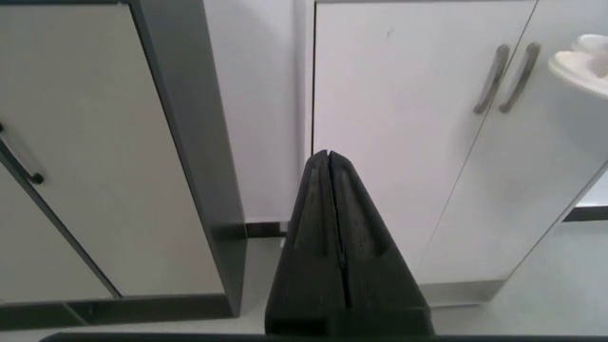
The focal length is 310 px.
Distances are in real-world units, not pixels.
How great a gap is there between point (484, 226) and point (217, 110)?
575mm

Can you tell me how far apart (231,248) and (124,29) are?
1.608ft

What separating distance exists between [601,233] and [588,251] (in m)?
0.098

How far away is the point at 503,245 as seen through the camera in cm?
63.2

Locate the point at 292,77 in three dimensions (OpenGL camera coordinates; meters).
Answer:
(-0.022, 0.209, -0.653)

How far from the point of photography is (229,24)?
0.589 meters

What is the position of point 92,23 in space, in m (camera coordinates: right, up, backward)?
(-0.226, 0.165, -0.329)

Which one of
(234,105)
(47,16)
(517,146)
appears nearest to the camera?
(47,16)

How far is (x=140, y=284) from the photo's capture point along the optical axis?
2.025ft

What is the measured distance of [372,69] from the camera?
38.0cm

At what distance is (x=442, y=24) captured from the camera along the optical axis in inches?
13.94

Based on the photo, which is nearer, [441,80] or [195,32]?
[441,80]

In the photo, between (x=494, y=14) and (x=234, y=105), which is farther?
(x=234, y=105)

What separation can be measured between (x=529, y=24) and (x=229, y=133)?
57.2cm

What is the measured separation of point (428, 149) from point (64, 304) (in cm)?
79.1

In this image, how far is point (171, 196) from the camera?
48.0cm

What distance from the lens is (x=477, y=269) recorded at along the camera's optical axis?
67.5cm

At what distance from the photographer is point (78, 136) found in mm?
407

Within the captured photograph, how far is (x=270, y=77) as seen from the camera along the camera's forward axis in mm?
653

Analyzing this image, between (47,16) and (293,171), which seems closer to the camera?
(47,16)

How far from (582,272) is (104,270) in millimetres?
1152

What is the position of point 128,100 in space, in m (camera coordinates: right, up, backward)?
(-0.217, 0.095, -0.383)

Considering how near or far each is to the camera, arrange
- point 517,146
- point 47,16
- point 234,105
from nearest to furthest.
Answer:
point 47,16 → point 517,146 → point 234,105
